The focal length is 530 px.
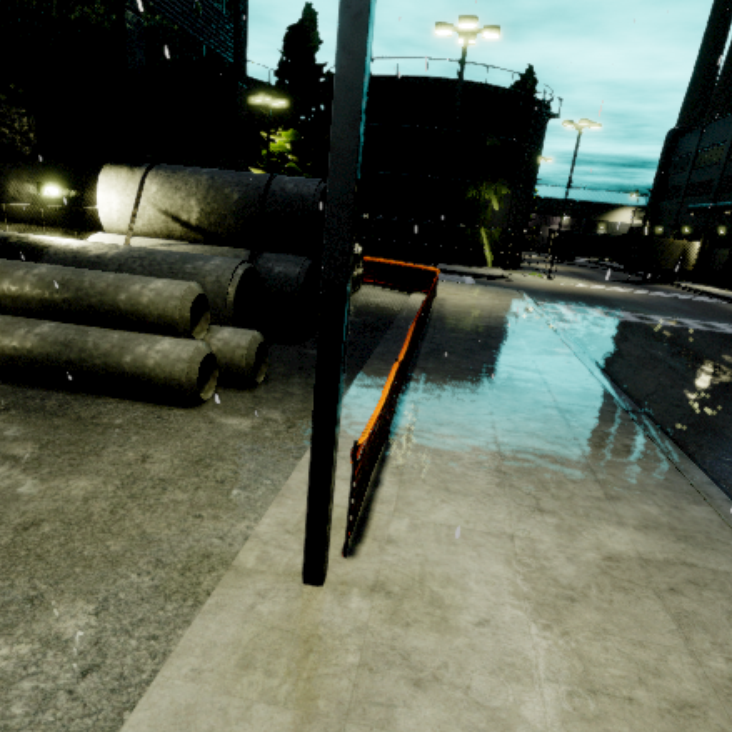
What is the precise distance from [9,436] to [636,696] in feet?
23.9

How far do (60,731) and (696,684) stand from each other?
4.23 m

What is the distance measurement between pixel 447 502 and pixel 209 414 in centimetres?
405

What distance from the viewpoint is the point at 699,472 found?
23.8 ft

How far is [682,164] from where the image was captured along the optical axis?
6298 centimetres

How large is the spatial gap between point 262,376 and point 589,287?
33.3 meters

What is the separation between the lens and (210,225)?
13493 millimetres

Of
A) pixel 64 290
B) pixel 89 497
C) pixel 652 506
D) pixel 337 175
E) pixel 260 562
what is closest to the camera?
pixel 337 175

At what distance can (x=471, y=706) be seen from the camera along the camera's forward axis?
3.23m

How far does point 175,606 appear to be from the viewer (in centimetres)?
405

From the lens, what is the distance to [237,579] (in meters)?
4.22

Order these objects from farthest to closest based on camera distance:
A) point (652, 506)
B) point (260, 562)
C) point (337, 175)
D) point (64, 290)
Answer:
point (64, 290) → point (652, 506) → point (260, 562) → point (337, 175)

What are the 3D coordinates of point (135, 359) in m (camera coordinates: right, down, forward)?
(-3.46, -0.06, 8.07)

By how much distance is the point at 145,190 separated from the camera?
13.6 m

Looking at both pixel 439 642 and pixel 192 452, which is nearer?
pixel 439 642

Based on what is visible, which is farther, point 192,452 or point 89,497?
point 192,452

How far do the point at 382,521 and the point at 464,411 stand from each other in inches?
157

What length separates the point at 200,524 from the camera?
519 cm

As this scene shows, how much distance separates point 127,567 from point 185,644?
4.13 ft

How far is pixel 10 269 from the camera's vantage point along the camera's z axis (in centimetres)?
886

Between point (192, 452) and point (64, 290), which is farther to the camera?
point (64, 290)

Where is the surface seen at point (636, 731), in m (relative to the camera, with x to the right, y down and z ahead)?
(1.72, 2.33, 3.16)

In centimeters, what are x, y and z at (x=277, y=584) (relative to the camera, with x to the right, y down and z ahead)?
(-73, 181, 421)
